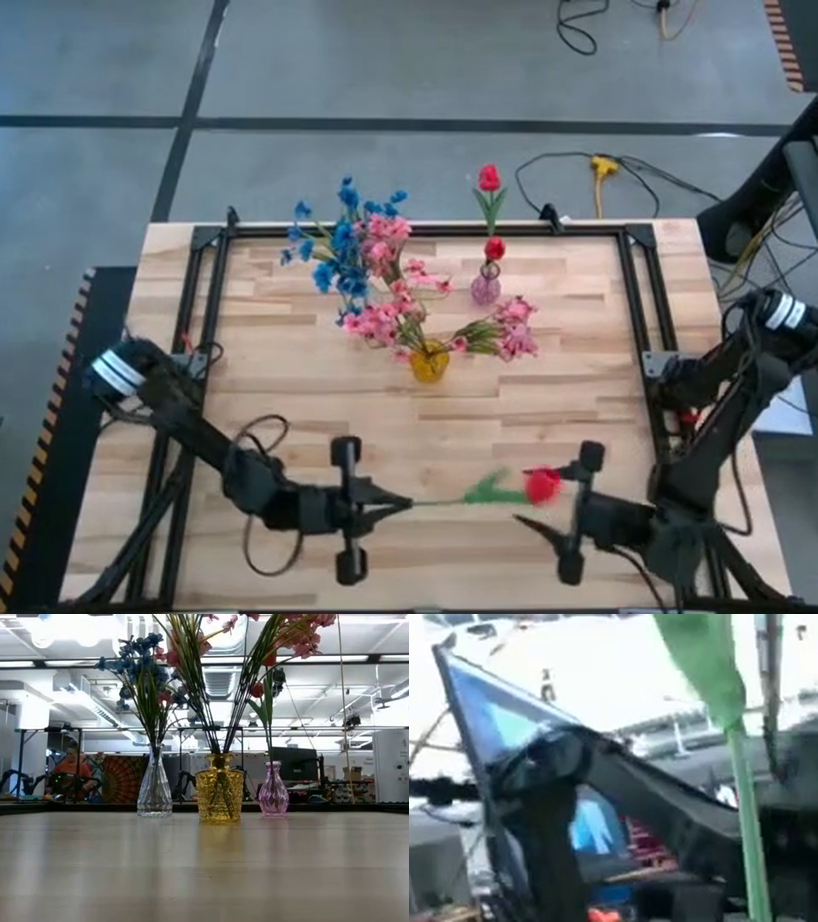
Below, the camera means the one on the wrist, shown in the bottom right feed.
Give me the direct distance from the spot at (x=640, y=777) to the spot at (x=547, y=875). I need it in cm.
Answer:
14.2 cm
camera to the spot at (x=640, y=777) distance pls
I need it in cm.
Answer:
50.3 cm
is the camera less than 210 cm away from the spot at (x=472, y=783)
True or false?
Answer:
true
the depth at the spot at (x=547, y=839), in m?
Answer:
0.578 m
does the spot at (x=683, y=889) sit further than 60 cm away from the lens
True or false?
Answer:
false
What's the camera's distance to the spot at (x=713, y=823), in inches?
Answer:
17.8 in
